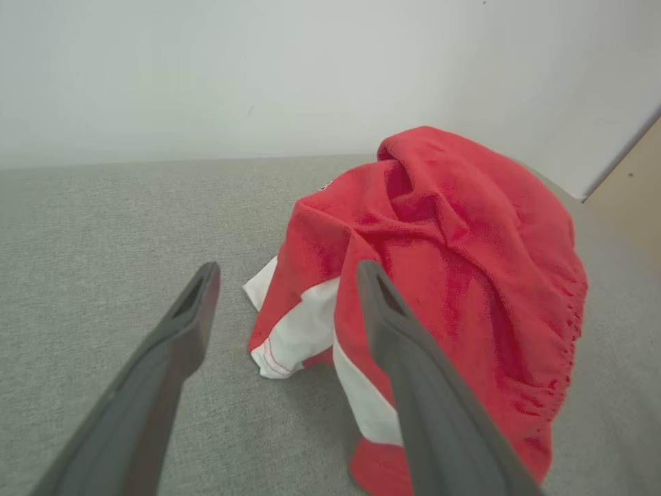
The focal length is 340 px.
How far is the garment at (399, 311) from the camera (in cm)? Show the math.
Physical size ≈ 17.5 cm
Edges: (256, 320), (583, 301)
Size in pixels = √((583 − 256)² + (320 − 301)²) = 328 px
Distance = focal length × physical size ÷ size in pixels = 340 × 17.5 ÷ 328 = 18.1 cm
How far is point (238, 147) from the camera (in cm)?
57.3
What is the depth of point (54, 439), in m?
0.172
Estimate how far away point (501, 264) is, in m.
0.158
